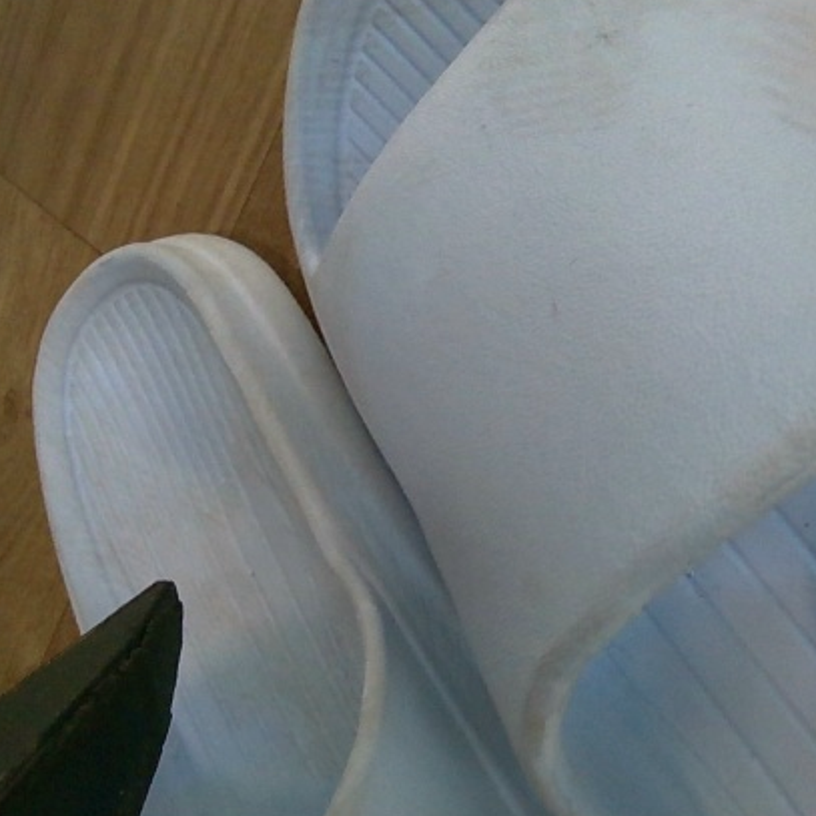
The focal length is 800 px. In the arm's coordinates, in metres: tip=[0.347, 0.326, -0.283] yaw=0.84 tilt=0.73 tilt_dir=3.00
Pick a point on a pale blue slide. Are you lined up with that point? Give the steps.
Pale blue slide: pixel (412, 63)
Where the gripper would land if it went straight down: (511, 611)
Offset right in the picture ≈ -0.030 m
Offset up in the picture ≈ 0.090 m
Picture right, in the arm's axes = (cos(yaw), sin(yaw)) = (cos(0.84), sin(0.84)) = (0.667, 0.745)
Picture up, in the arm's axes = (-sin(yaw), cos(yaw)) = (-0.745, 0.667)
Move = offset right * picture right + offset up * picture up = -0.030 * (0.667, 0.745) + 0.090 * (-0.745, 0.667) = (-0.087, 0.038) m
New position = tip + move = (0.347, 0.326) + (-0.087, 0.038) = (0.260, 0.364) m
Distance to move = sqrt((-0.087)^2 + 0.038^2) = 0.095 m
Lined up (within 0.02 m)? 0.095 >= 0.02, so no
